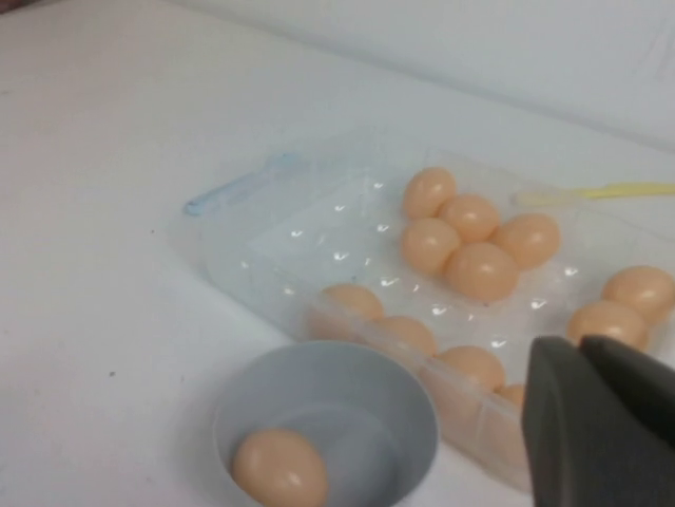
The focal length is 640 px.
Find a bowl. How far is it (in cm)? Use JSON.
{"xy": [316, 359], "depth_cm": 39.4}
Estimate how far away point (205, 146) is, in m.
0.681
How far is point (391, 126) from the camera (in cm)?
71.4
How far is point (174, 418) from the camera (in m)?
0.398
